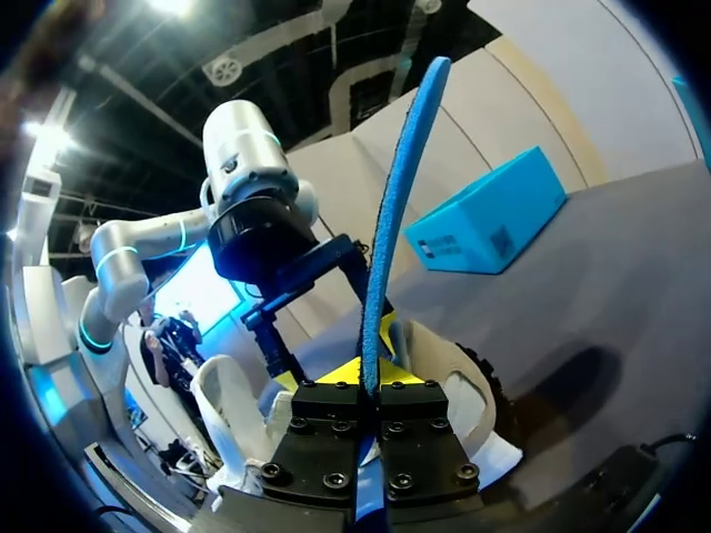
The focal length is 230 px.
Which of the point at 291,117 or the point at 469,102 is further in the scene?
the point at 291,117

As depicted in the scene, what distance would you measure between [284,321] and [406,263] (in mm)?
1181

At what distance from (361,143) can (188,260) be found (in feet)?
6.271

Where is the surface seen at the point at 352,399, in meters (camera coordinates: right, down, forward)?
(-0.007, 0.045, 0.075)

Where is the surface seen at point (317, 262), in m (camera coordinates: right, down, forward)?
(-0.044, -0.009, 0.188)

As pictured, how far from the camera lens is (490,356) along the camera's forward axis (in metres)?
0.212

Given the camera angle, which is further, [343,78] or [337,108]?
[337,108]

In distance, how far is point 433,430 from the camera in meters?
0.063

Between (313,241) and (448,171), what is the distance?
1.915m

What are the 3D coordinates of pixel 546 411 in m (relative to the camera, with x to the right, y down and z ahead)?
(0.126, 0.100, 0.111)

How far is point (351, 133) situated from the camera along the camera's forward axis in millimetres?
1859

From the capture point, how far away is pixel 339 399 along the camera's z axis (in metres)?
0.074

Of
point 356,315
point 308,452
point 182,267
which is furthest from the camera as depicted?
point 182,267

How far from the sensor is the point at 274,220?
14.1cm

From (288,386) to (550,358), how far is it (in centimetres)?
23.4

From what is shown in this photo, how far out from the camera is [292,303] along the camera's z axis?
1958 millimetres

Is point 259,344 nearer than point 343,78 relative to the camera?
Yes

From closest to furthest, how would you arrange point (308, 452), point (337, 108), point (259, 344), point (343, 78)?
1. point (308, 452)
2. point (259, 344)
3. point (343, 78)
4. point (337, 108)

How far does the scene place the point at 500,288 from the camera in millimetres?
318

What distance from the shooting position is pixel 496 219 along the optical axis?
0.349 m

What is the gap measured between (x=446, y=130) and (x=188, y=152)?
4.185 metres

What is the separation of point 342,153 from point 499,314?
6.181 feet

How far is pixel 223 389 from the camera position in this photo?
117mm
